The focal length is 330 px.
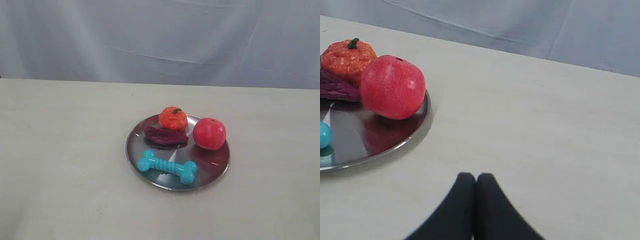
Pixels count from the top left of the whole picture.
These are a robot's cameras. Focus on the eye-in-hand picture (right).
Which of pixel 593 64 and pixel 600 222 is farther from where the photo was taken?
pixel 593 64

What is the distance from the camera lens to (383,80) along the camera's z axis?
0.38 meters

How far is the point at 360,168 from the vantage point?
0.36m

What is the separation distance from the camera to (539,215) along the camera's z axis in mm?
343

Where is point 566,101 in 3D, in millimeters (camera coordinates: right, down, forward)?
(143, -30, 545)

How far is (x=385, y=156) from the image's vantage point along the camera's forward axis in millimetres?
379

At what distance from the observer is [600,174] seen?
409 millimetres

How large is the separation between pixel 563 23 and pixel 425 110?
57.5 cm

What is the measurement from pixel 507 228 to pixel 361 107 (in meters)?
0.40

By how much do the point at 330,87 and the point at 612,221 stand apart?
1.247 ft

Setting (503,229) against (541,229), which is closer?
(503,229)

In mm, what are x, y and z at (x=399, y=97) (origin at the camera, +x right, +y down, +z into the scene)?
(-94, -26, 380)

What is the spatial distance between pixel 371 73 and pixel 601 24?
26.43 inches

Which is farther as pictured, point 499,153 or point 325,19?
point 325,19

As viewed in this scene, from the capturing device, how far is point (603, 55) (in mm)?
901

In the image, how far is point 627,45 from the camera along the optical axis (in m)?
0.87

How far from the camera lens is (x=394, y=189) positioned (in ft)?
1.12
